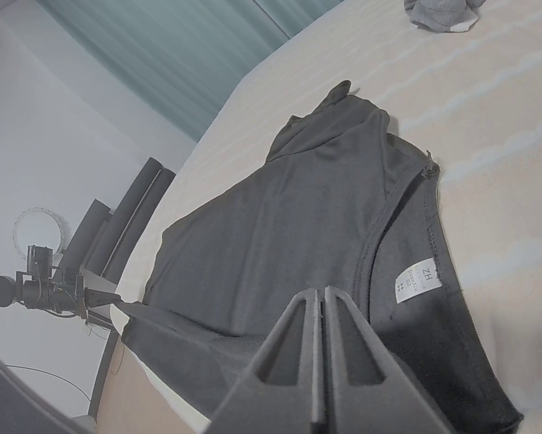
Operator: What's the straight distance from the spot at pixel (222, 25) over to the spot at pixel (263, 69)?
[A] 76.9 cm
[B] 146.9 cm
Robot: A
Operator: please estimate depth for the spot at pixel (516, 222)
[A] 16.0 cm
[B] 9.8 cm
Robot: B
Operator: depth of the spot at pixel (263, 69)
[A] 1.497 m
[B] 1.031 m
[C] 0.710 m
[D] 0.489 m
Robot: B
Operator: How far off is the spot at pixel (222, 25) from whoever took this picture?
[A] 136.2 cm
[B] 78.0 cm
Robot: A
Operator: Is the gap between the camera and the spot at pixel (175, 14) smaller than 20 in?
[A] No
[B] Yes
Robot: A
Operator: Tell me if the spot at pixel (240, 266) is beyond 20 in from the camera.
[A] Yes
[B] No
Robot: B
